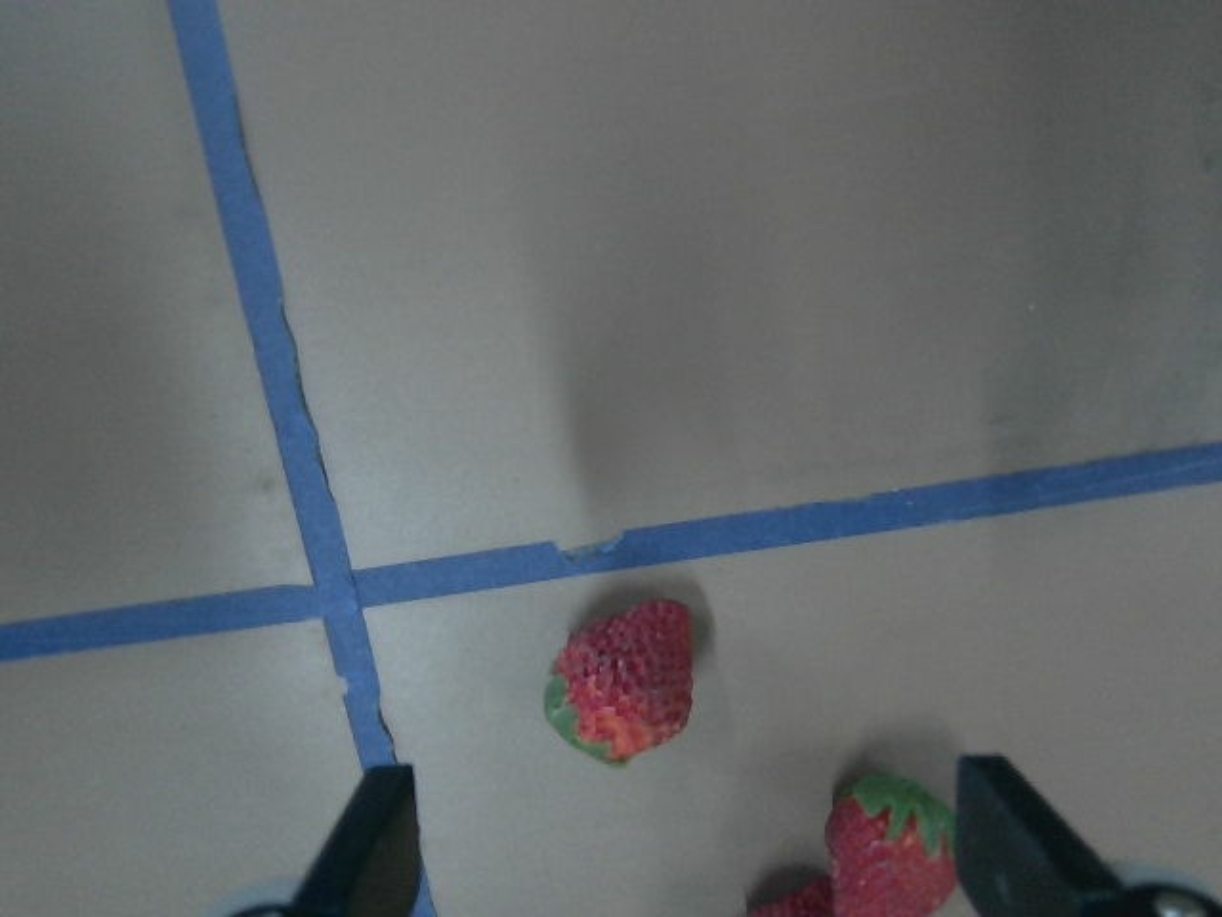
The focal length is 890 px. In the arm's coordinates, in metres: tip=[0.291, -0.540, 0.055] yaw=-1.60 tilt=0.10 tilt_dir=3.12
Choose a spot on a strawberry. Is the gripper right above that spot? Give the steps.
Strawberry: pixel (617, 698)
Spot straight below the gripper: (671, 699)
Offset right in the picture ~ -0.011 m
Offset up in the picture ~ 0.003 m
Picture right, in the arm's axes = (cos(yaw), sin(yaw)) = (cos(-1.60), sin(-1.60)) = (-0.029, -1.000)
Picture up, in the arm's axes = (-sin(yaw), cos(yaw)) = (1.000, -0.029)
Move = offset right * picture right + offset up * picture up = -0.011 * (-0.029, -1.000) + 0.003 * (1.000, -0.029) = (0.003, 0.011) m
New position = tip + move = (0.291, -0.540) + (0.003, 0.011) = (0.294, -0.529) m
Distance to move = sqrt(0.003**2 + 0.011**2) = 0.011 m
Lined up (within 0.02 m)? 0.011 < 0.02, so yes
